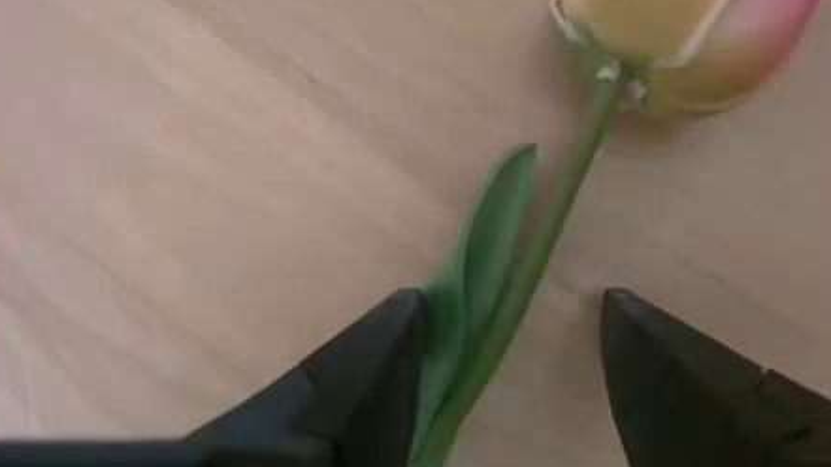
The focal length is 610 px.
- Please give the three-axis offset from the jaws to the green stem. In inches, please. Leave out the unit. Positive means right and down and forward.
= (-0.3, 0.2, -0.4)
